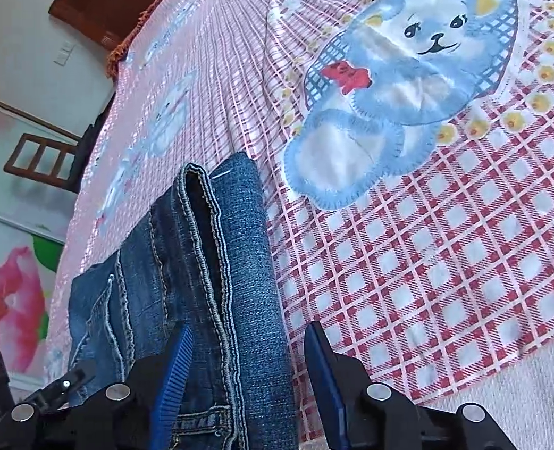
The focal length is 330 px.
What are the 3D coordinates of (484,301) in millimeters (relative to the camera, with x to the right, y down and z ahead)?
(67, 23, 89)

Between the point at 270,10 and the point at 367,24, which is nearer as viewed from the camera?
the point at 367,24

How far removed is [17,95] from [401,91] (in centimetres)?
244.1

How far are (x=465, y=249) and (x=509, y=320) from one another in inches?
1.14

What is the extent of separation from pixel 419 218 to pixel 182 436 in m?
0.139

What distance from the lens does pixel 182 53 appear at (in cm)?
52.6

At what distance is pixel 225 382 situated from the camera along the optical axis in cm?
12.2

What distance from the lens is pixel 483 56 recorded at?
4.42 inches

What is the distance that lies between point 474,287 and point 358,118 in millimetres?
99

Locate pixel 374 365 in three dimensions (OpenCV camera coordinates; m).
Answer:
(0.036, 0.050, 0.107)

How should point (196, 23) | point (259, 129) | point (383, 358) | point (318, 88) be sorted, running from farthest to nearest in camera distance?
point (196, 23) → point (259, 129) → point (318, 88) → point (383, 358)

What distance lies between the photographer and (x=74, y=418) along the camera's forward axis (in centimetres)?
6.2

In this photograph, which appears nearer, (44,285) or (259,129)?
(259,129)

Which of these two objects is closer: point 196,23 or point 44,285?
point 196,23

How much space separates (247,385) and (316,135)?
0.421 feet

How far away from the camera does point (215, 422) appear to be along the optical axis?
11.7 cm

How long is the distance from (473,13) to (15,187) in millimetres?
2044

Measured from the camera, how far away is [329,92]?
180 millimetres

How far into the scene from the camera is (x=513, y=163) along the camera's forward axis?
3.71 inches

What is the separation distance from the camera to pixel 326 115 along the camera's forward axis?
17.2 centimetres

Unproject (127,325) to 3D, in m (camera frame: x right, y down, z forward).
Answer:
(-0.093, 0.062, 0.184)

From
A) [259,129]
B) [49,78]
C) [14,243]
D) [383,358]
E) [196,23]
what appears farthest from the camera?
[49,78]

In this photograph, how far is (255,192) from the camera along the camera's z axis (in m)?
0.170
